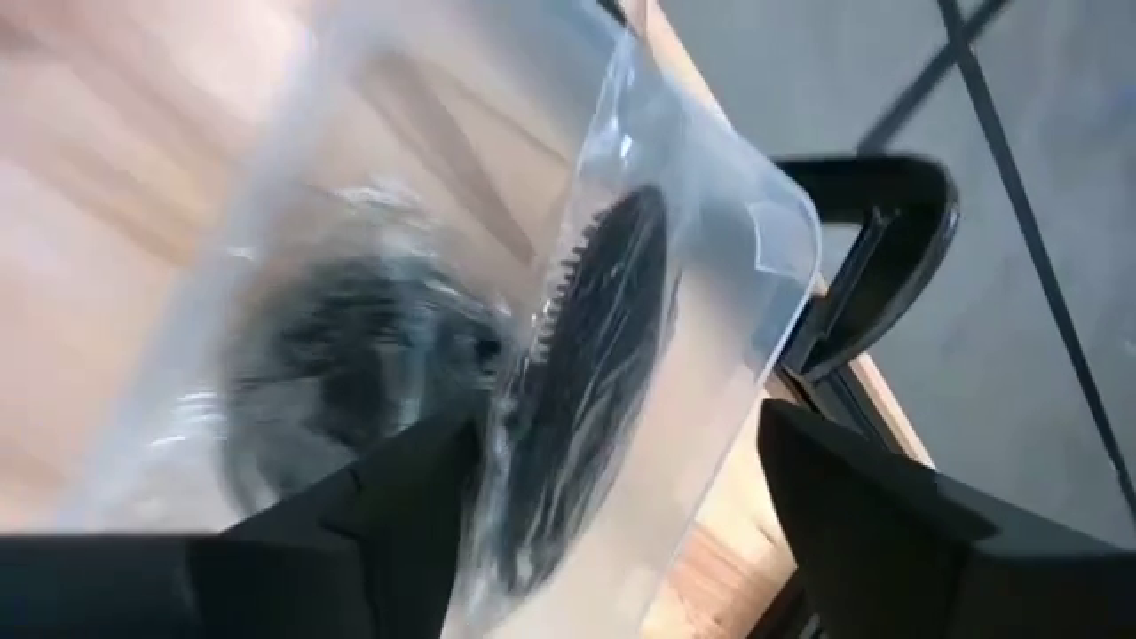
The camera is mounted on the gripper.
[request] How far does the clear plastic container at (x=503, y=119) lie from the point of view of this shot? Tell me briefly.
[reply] 17.9 cm or so.
